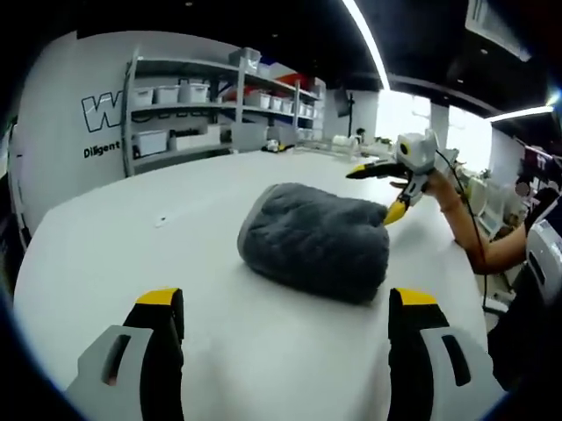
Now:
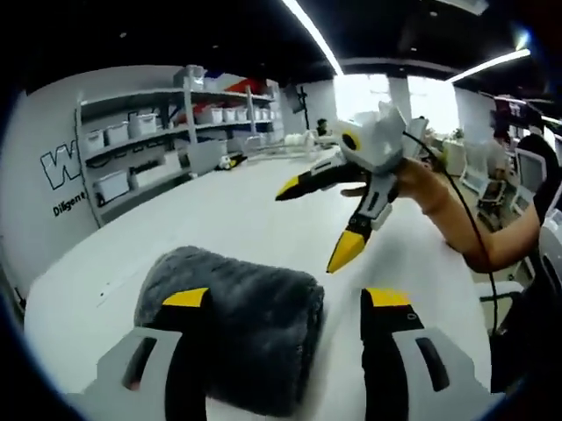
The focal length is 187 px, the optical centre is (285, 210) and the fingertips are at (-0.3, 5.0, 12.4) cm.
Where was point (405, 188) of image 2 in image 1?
[431, 188]
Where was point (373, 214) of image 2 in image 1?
[412, 195]
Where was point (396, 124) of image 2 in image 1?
[432, 144]
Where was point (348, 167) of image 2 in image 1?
[397, 166]
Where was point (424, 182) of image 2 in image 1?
[444, 187]
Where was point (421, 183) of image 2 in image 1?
[442, 187]
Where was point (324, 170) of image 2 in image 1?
[382, 164]
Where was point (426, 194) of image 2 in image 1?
[444, 196]
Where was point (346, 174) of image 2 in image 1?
[395, 171]
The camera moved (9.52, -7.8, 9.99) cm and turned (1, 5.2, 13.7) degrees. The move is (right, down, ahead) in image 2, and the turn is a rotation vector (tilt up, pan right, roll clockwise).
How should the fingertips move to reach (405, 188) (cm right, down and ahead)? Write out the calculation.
Match in image 1: (431, 188)
Lens distortion: too large to triangulate
Depth ≈ 23.4 cm
Right of the camera ≈ 17.8 cm
Down from the camera ≈ -3.3 cm
Offset = (right, down, depth) - fingertips = (17.8, -3.3, 23.4) - (-0.3, 5.0, 12.4) = (18.1, -8.3, 11.0) cm
Between the fingers? no
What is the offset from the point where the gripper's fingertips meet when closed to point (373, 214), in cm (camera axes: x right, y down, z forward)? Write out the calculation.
Match in image 1: (412, 195)
Lens distortion: too large to triangulate
Depth ≈ 19.8 cm
Right of the camera ≈ 10.2 cm
Down from the camera ≈ 0.5 cm
Offset = (right, down, depth) - fingertips = (10.2, 0.5, 19.8) - (-0.3, 5.0, 12.4) = (10.5, -4.5, 7.4) cm
Between the fingers? no
